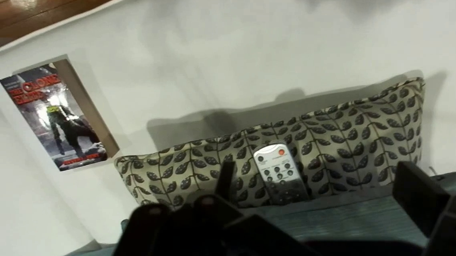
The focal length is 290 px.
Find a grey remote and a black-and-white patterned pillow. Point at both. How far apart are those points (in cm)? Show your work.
Grey remote: at (276, 166), depth ≈ 37.3 cm
Black-and-white patterned pillow: at (352, 156), depth ≈ 39.8 cm
Offset across the image ≈ 10.4 cm
Depth offset = 39.8 - 37.3 = 2.5 cm
Straight-line distance = sqrt(offset across the image^2 + depth offset^2) = sqrt(10.4^2 + 2.5^2) = 10.7 cm
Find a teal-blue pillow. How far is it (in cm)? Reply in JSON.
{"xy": [340, 221], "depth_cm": 30.0}
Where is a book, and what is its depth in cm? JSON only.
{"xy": [60, 119], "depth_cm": 47.6}
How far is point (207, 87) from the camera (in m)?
0.48
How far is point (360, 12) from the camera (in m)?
0.44
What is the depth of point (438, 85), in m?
0.48
